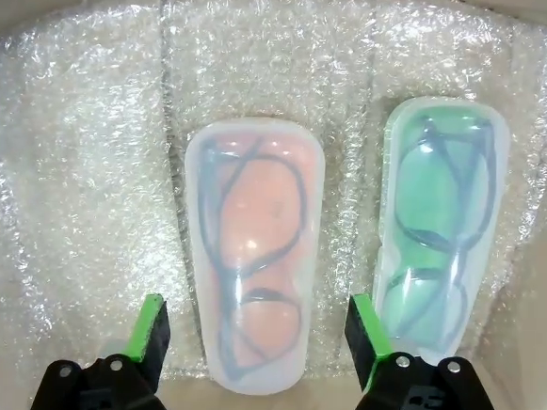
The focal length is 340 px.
[INFO] the point at (x=27, y=240) vs the point at (x=113, y=395) depth delta: 3.8 inches.
[INFO] distance camera to the point at (x=40, y=77): 5.7 inches.
[INFO] the point at (x=117, y=167) depth (from camera): 6.6 inches.
[INFO] distance between the point at (x=441, y=291) and the point at (x=27, y=240): 9.9 inches.
[INFO] viewer distance to the point at (x=441, y=291): 6.3 inches.
[INFO] the point at (x=24, y=297) range from camera: 7.1 inches.
[INFO] measured depth of the point at (x=56, y=321): 8.1 inches.
